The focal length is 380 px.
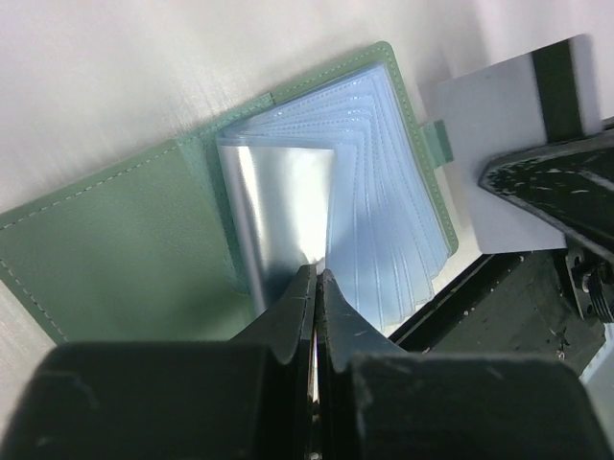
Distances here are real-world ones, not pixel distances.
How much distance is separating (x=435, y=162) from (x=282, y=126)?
8.4 cm

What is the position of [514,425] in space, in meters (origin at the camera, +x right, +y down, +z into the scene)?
(0.016, 0.016, 0.030)

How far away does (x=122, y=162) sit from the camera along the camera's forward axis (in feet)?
0.404

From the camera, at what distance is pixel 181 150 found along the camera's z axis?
13.1cm

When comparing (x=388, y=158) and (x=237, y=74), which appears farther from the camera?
(x=388, y=158)

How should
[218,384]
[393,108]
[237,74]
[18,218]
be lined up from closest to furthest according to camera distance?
[218,384] < [18,218] < [237,74] < [393,108]

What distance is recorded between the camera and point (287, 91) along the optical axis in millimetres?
147

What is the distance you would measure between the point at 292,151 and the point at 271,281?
0.049m

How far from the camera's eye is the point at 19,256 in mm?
112

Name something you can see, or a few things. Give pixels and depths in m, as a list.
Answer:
- striped card (508, 111): 0.149 m
- silvery card (278, 206): 0.138 m
- open holder (106, 240): 0.123 m

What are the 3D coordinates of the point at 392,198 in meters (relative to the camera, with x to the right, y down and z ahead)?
(0.036, -0.014, 0.166)

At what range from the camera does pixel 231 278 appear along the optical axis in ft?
0.460

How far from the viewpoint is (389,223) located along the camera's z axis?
0.166 meters

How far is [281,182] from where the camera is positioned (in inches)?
5.44

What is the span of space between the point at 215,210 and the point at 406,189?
0.085 metres

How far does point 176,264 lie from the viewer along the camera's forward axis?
133mm

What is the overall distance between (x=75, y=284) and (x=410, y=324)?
0.502ft

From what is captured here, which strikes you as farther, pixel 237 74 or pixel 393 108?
pixel 393 108
